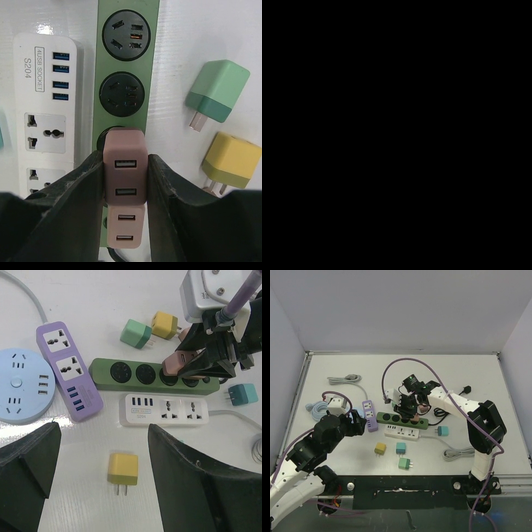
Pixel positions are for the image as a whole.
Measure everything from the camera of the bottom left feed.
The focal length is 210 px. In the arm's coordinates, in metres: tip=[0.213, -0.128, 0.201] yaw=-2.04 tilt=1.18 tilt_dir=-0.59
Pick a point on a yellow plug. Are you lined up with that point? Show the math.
Yellow plug: at (123, 469)
Spot straight below the gripper: (72, 445)
Gap right in the image ≈ 0.074 m
Gap up in the image ≈ -0.034 m
Image right, in the arm's axes = (cos(yaw), sin(yaw)) = (cos(-2.04), sin(-2.04)) = (-0.452, -0.892)
Image up, in the arm's axes = (-sin(yaw), cos(yaw)) = (0.892, -0.452)
Move = gap right × image right + gap up × image up = 0.074 × (-0.452, -0.892) + (-0.034) × (0.892, -0.452) = (-0.064, -0.051) m
New position = tip + move = (0.213, -0.128) + (-0.064, -0.051) = (0.149, -0.179) m
Length of the move = √((-0.064)² + (-0.051)²) = 0.082 m
Lined up (within 0.02 m)? 0.082 ≥ 0.02, so no
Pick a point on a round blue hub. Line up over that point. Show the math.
Round blue hub: at (15, 384)
Spot straight below the gripper: (72, 445)
Gap right in the image ≈ -0.087 m
Gap up in the image ≈ 0.079 m
Image right, in the arm's axes = (cos(yaw), sin(yaw)) = (cos(-2.04), sin(-2.04)) = (-0.452, -0.892)
Image up, in the arm's axes = (-sin(yaw), cos(yaw)) = (0.892, -0.452)
Move = gap right × image right + gap up × image up = -0.087 × (-0.452, -0.892) + 0.079 × (0.892, -0.452) = (0.110, 0.042) m
New position = tip + move = (0.213, -0.128) + (0.110, 0.042) = (0.323, -0.086) m
Length of the move = √(0.110² + 0.042²) = 0.118 m
Lined up before the move (within 0.02 m)? 0.118 ≥ 0.02, so no
